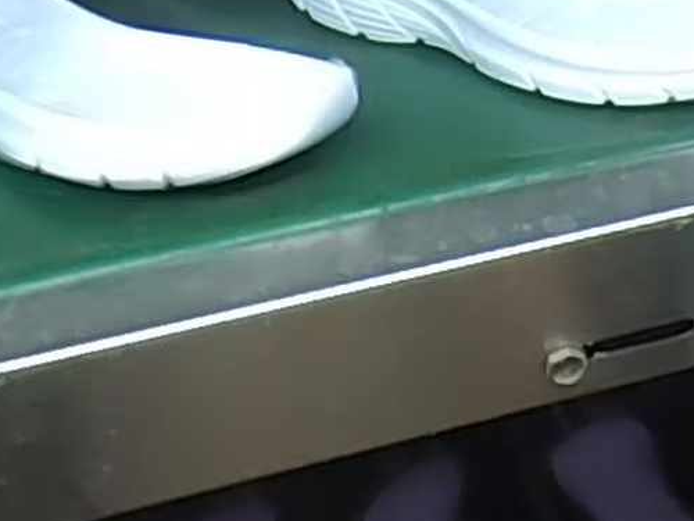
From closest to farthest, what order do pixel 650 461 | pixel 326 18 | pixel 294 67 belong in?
1. pixel 294 67
2. pixel 326 18
3. pixel 650 461

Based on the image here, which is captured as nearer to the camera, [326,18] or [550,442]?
[326,18]

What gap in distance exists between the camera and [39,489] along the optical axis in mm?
386

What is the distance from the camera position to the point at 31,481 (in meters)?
0.385

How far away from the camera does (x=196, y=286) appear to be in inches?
14.71

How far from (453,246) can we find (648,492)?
15.91 inches

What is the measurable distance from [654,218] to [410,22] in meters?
0.184

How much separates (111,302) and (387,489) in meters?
0.424

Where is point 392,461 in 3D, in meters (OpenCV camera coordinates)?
(0.033, 0.145, 0.755)

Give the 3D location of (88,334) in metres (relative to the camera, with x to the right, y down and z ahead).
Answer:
(-0.084, 0.024, 0.361)

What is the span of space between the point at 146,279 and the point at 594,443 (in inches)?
18.48

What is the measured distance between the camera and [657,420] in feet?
2.481

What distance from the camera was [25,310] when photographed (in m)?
0.378

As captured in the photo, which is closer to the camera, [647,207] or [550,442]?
[647,207]

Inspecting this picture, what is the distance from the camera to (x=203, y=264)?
382 mm

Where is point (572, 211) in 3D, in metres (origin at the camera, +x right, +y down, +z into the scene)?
(0.081, -0.017, 0.366)

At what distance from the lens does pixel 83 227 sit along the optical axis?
0.450 meters

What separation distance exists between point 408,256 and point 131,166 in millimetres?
120

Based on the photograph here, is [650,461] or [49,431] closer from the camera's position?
[49,431]

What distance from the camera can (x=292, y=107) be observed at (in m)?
0.414

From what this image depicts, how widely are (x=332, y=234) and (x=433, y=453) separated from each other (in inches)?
15.79

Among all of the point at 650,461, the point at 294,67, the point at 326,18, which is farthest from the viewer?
the point at 650,461

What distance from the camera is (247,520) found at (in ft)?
2.322
